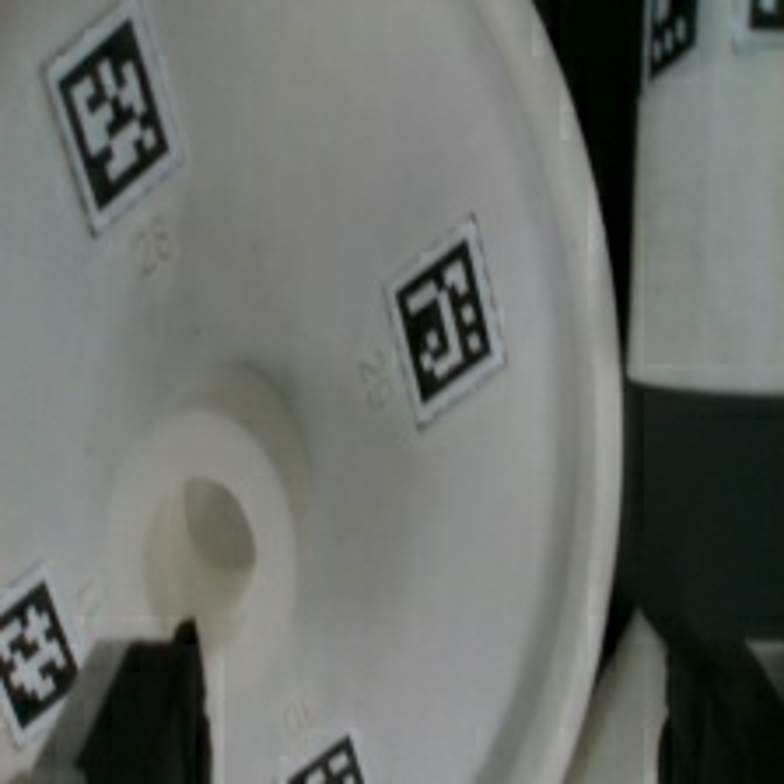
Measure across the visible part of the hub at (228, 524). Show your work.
Real span ≈ 4.6 cm
Edge pixels: (114, 514), (292, 531)
Span in pixels = √((292 − 114)² + (531 − 514)²) = 179 px
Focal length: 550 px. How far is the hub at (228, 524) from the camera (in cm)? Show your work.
Depth = focal length × real span / span in pixels = 550 × 4.6 / 179 = 14.1 cm
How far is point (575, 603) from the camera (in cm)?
14.9
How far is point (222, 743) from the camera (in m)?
0.15
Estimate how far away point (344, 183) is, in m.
0.13
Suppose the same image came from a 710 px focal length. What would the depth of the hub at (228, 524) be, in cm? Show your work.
Depth = focal length × real span / span in pixels = 710 × 4.6 / 179 = 18.2 cm
